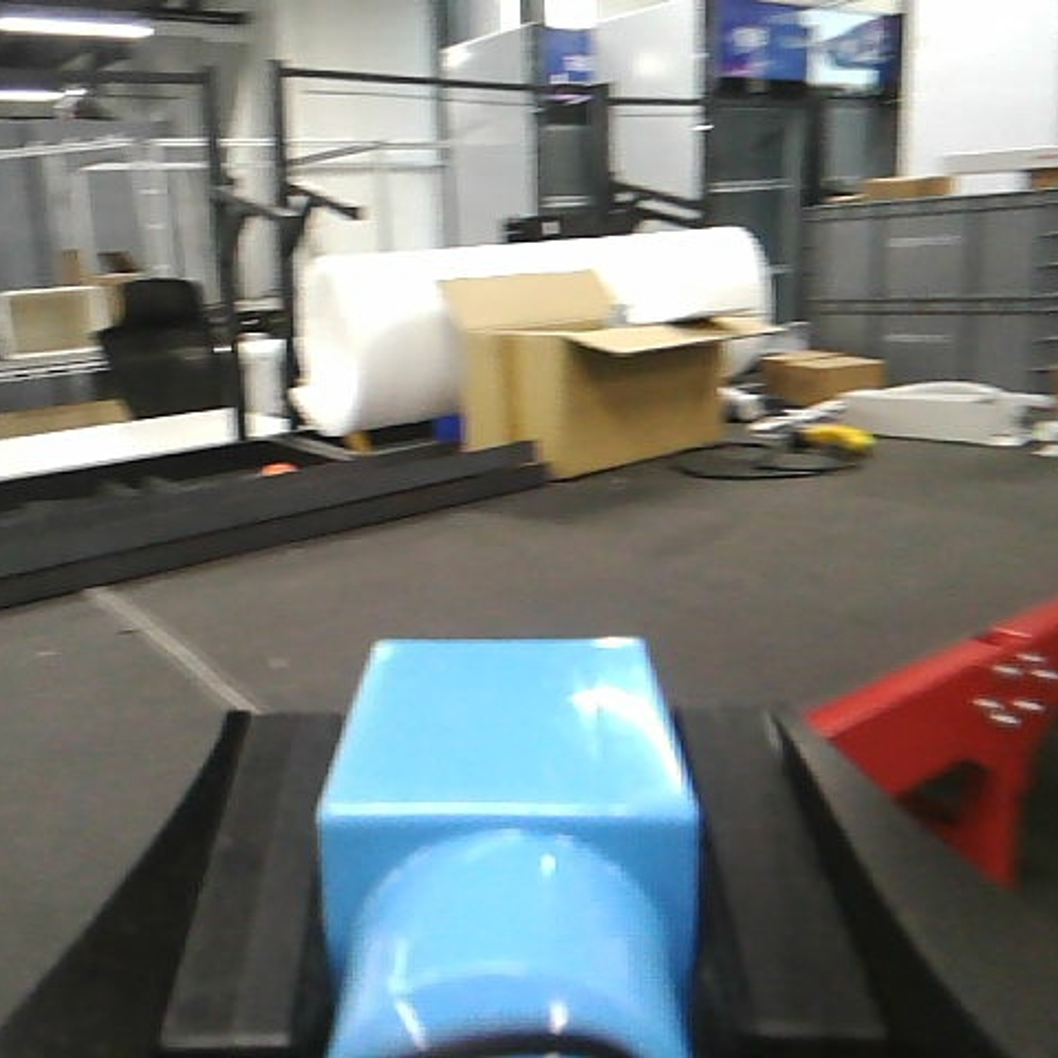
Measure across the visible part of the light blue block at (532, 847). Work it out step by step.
Physical span: about 3.1 cm
Opposite edges: (323, 849), (697, 847)
Span in the image = sqrt((697 - 323)^2 + (849 - 847)^2) = 374 px
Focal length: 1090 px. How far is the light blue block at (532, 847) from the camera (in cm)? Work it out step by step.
Depth = focal length * physical span / span in the image = 1090 * 3.1 / 374 = 9.0 cm
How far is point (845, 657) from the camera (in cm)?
105.2
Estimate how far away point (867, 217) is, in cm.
243.2
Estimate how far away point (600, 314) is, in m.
2.15
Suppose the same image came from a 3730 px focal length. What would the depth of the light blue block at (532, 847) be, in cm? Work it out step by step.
Depth = focal length * physical span / span in the image = 3730 * 3.1 / 374 = 30.9 cm
